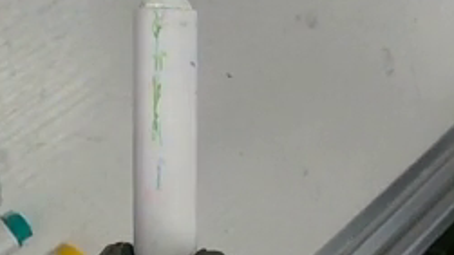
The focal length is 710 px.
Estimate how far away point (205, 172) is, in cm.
29.8
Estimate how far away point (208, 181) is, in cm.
30.0
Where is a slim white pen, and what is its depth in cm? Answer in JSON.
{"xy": [163, 20], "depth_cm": 13.2}
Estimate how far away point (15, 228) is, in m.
0.251
